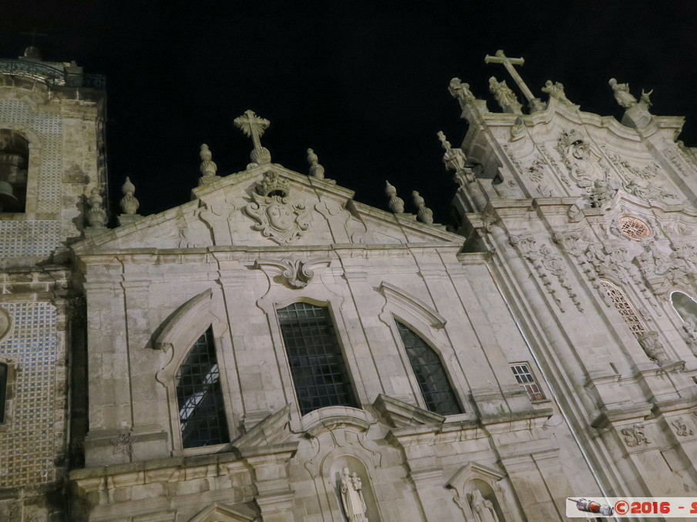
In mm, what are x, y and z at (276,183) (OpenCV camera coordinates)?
(-1935, -2090, 16221)

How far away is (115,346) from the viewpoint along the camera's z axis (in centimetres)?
1197

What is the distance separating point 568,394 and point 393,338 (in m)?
4.37

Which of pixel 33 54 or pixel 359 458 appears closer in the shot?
pixel 359 458

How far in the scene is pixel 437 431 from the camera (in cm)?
1248

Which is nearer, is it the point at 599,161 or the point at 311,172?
the point at 311,172

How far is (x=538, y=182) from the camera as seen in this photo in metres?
19.5

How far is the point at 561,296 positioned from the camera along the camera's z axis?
52.1ft

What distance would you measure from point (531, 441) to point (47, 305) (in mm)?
10843

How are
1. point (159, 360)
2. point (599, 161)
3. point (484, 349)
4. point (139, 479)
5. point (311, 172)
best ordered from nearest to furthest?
1. point (139, 479)
2. point (159, 360)
3. point (484, 349)
4. point (311, 172)
5. point (599, 161)

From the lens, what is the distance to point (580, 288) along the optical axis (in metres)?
16.3

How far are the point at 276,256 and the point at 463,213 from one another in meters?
6.75

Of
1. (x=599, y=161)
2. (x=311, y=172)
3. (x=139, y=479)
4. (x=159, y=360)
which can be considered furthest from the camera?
(x=599, y=161)

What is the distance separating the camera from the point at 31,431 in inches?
436

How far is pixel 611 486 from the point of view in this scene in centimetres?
1314

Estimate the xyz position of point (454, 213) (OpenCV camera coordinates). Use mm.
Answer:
(3472, -1552, 19840)

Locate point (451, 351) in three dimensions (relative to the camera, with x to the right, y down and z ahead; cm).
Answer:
(246, 217, 1446)

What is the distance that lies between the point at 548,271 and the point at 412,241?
376 cm

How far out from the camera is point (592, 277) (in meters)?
16.5

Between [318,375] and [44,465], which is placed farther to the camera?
[318,375]

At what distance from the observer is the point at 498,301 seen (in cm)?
1643

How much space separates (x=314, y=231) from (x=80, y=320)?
612 centimetres

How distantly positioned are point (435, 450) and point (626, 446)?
14.1ft
